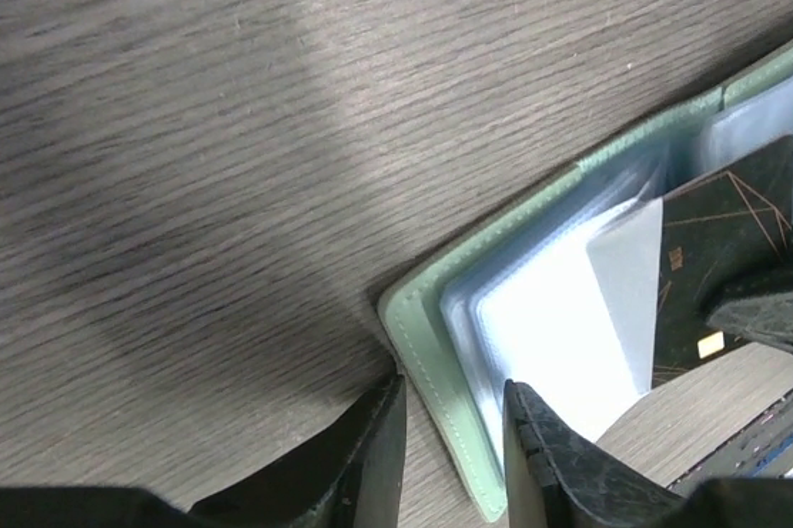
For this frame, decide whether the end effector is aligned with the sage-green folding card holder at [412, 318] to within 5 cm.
Yes
